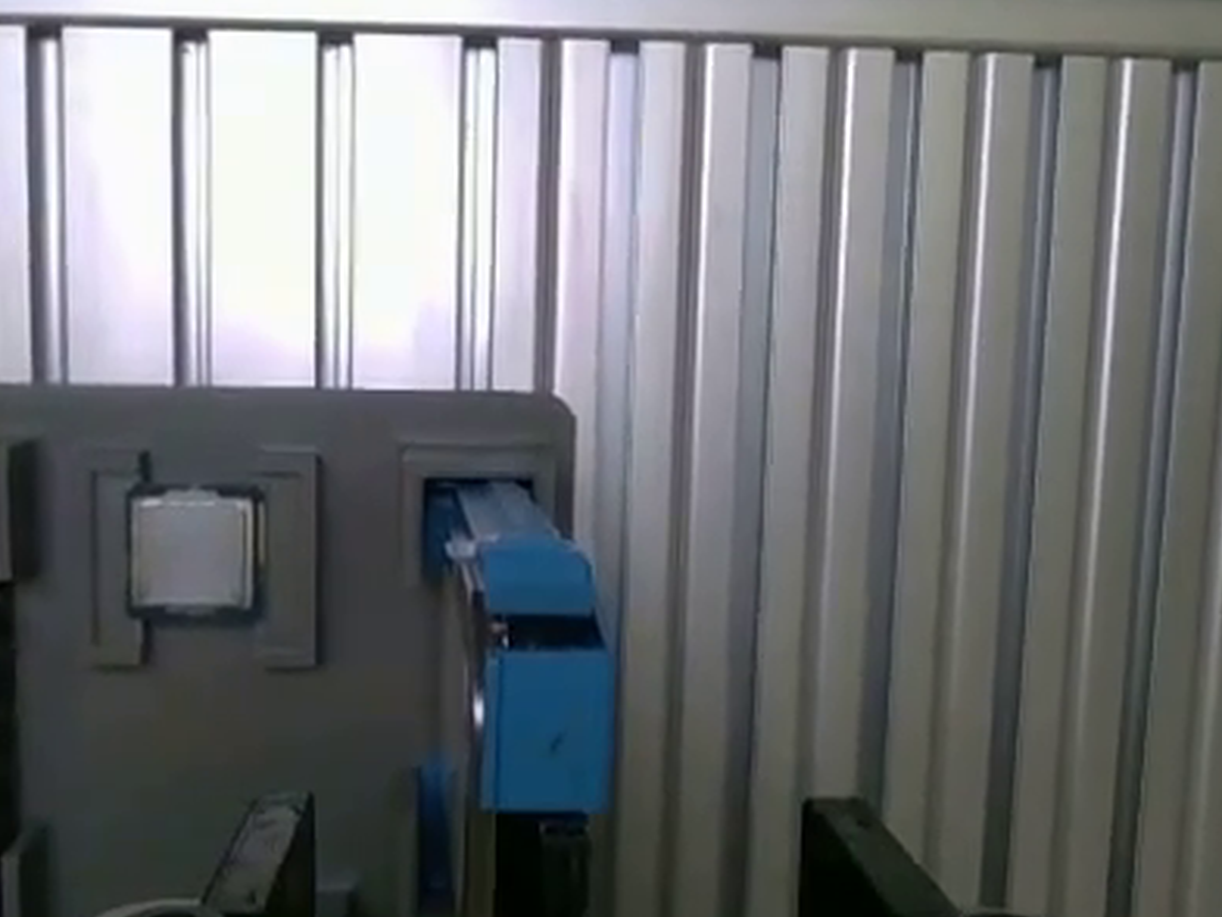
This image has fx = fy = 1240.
Euclidean distance the ribbed metal table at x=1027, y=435 to the grey holder at x=191, y=781 (centimetres): 26.0
nearer to lens (the ribbed metal table / the disk): disk
estimated width of the small square chip (centimetres): 3.3
depth of the small square chip (centimetres): 32.7
estimated 3D distance, the small square chip at x=191, y=553 to the disk at x=525, y=693 (centimetres): 15.8
